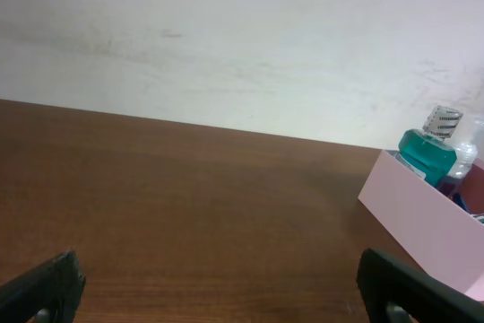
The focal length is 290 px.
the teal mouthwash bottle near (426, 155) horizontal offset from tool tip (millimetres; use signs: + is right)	+267
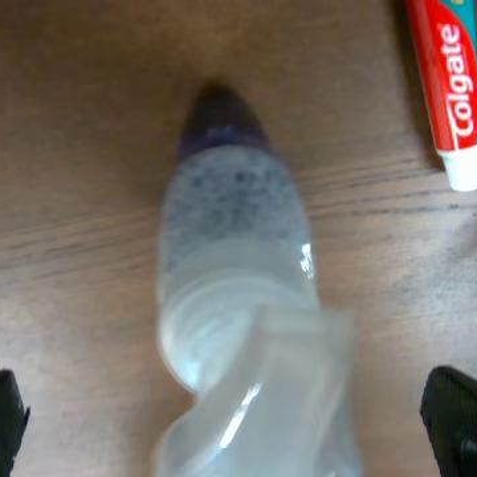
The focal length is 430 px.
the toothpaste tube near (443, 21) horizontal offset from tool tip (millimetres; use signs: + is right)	+88
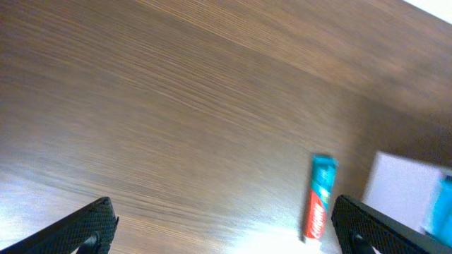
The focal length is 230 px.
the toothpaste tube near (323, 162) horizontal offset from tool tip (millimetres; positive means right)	+145
